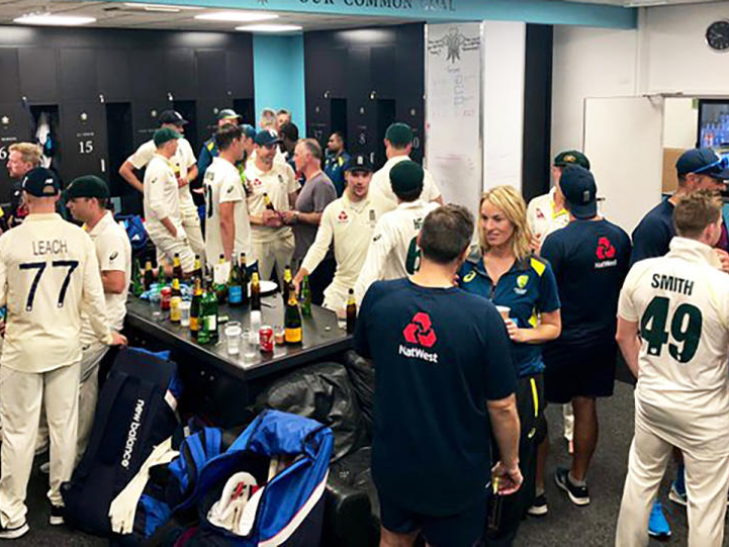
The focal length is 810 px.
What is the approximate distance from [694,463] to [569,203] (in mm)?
1331

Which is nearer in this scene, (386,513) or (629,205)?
(386,513)

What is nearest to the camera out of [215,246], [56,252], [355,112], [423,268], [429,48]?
[423,268]

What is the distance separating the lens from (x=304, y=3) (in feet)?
19.3

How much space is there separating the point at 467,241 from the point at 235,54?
8.70 meters

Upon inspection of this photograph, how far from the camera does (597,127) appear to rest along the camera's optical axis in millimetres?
8998

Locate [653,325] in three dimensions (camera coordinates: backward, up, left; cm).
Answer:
(-311, -19, -109)

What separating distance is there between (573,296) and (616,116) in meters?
5.52

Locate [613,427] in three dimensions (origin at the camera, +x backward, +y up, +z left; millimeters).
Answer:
(-5049, -946, -1529)

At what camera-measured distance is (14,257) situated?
148 inches

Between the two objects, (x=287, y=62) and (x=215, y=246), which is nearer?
(x=215, y=246)

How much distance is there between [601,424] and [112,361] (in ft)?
9.80

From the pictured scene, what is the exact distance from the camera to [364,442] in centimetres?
384

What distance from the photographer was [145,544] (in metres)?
3.62

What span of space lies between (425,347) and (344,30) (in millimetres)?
8705

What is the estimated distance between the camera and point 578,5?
812cm

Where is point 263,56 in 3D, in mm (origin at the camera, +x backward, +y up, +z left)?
(-11389, 3051, 1420)

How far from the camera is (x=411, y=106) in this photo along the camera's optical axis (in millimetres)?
9752

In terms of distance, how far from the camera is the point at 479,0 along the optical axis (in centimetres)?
713

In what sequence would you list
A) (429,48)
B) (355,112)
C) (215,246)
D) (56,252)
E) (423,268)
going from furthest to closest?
(355,112)
(429,48)
(215,246)
(56,252)
(423,268)

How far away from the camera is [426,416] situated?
2.54 m

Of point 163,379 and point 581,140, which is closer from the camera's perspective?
point 163,379

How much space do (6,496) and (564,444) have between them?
3072 millimetres
